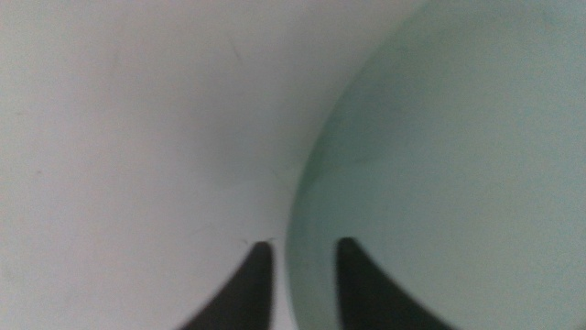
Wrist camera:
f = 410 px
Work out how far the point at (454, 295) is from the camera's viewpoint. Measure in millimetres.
173 millimetres
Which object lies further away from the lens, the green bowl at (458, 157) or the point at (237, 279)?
The green bowl at (458, 157)
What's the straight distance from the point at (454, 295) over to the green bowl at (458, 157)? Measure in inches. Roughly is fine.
2 inches
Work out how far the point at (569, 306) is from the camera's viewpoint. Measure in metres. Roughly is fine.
0.19 metres
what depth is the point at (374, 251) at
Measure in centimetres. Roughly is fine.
16 centimetres
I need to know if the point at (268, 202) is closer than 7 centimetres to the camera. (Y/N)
N
